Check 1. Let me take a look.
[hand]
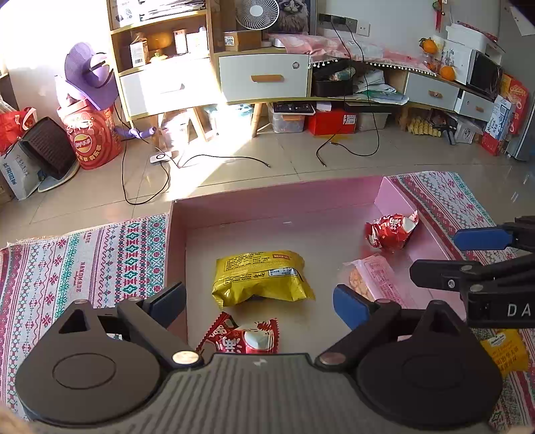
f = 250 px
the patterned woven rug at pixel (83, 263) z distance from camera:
10 inches.
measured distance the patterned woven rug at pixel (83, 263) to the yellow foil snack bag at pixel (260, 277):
9 inches.
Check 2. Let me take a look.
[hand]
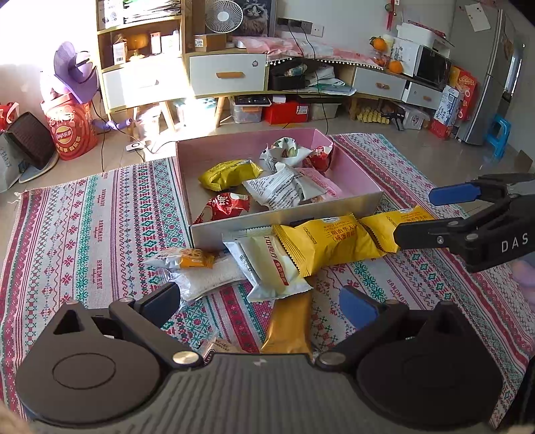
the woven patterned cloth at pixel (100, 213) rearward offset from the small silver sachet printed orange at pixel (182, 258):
3 inches.
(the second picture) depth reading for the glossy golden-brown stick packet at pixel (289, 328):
8 inches.
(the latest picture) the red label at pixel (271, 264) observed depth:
9 inches.
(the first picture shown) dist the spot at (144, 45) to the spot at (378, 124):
47 inches.
